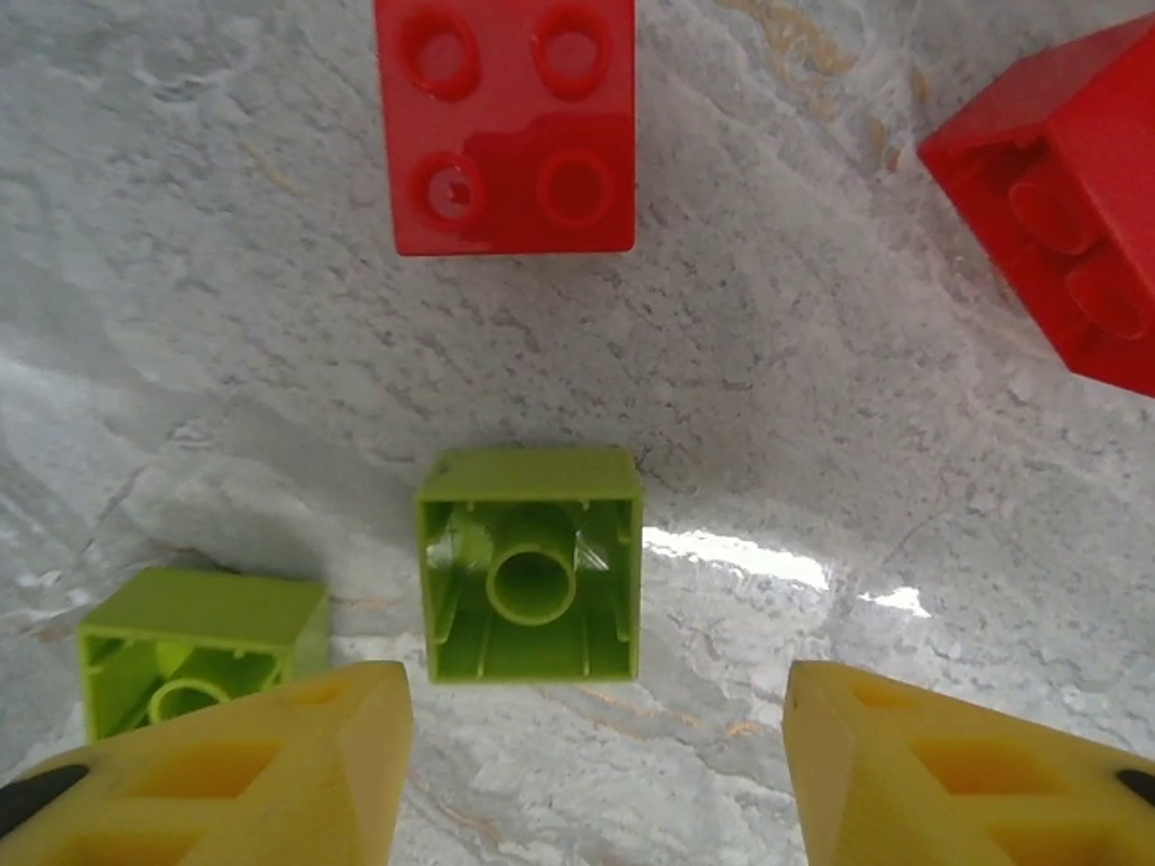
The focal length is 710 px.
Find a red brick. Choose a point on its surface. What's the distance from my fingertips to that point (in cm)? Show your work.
Where the fingertips would meet: at (596, 700), depth ≈ 9.3 cm
Red brick: at (508, 123), depth ≈ 8.7 cm
Forward = object depth - fingertip depth = 8.7 - 9.3 = -0.6 cm
Right of the fingertips ≈ -1.1 cm
Down from the fingertips ≈ -7.3 cm
Straight-line distance = sqrt(forward^2 + right^2 + down^2) = sqrt((-0.6)^2 + (-1.1)^2 + (-7.3)^2) = 7.4 cm
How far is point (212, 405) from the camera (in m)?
0.117
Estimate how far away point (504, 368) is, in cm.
11.6
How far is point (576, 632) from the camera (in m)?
0.113
